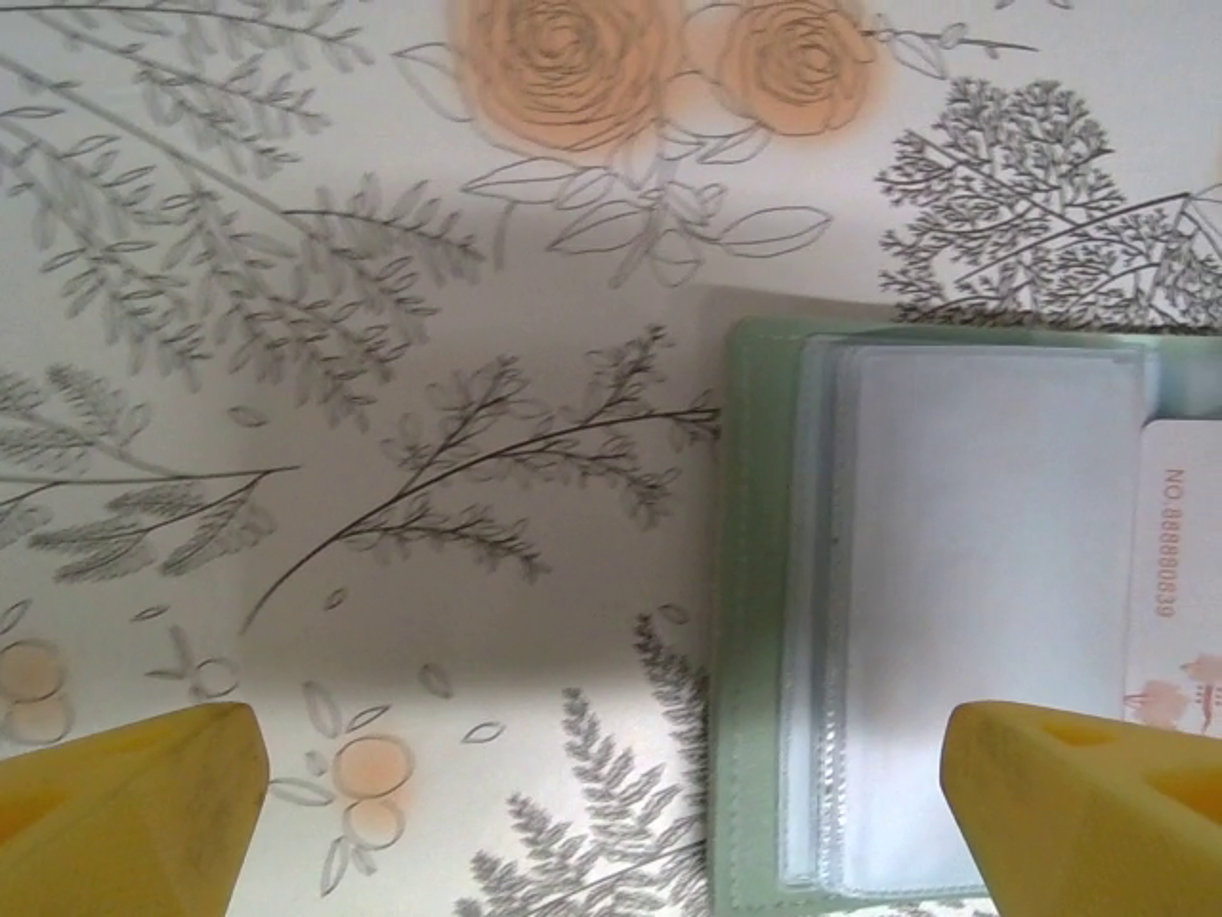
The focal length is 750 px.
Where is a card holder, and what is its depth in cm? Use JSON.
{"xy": [871, 438], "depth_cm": 12.8}
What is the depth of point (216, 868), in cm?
7.9
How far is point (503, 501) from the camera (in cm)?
12.9
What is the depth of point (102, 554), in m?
0.122
